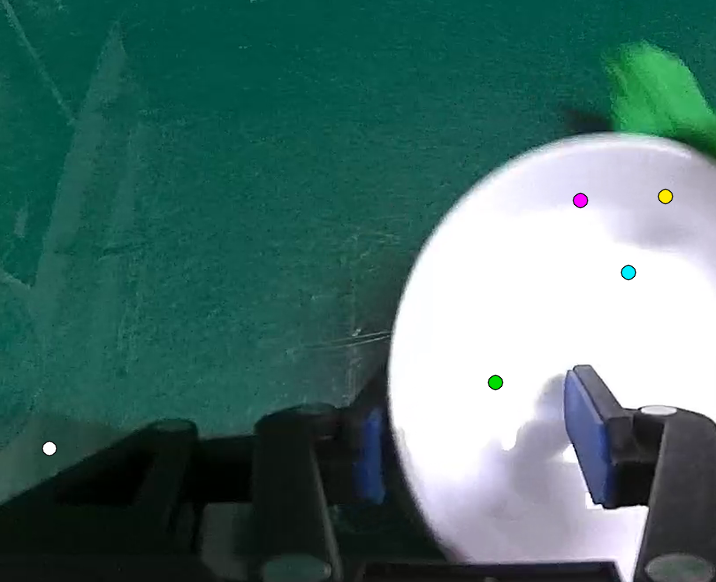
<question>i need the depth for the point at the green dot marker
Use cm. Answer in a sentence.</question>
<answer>Its depth is about 14.3 centimetres.</answer>
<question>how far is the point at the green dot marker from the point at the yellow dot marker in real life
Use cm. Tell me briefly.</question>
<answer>About 6.2 centimetres.</answer>
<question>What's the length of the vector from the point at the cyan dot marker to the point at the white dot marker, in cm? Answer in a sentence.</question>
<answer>I get 15.8 centimetres.</answer>
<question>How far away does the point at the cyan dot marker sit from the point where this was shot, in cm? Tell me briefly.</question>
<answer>Around 15.0 centimetres.</answer>
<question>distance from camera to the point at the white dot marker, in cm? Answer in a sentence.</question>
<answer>It's about 16.1 centimetres away.</answer>
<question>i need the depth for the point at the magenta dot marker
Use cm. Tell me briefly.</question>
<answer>Close to 14.8 centimetres.</answer>
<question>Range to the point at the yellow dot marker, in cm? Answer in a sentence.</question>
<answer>The depth is 14.5 centimetres.</answer>
